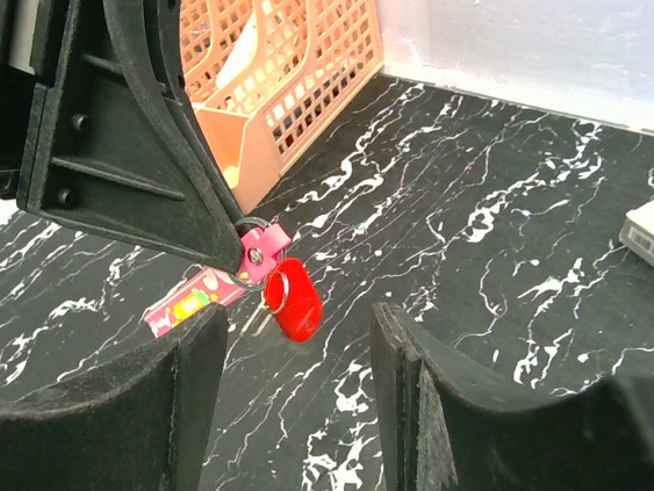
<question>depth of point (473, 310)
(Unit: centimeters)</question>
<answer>37.2 cm.</answer>
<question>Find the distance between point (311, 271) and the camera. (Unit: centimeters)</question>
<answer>44.0 cm.</answer>
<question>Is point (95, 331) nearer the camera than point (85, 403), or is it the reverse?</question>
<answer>Point (85, 403).</answer>
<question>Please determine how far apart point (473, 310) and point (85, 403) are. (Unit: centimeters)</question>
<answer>34.5 cm.</answer>
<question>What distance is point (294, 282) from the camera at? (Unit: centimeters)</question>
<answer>18.6 cm.</answer>
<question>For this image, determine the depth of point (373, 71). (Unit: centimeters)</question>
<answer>64.3 cm.</answer>
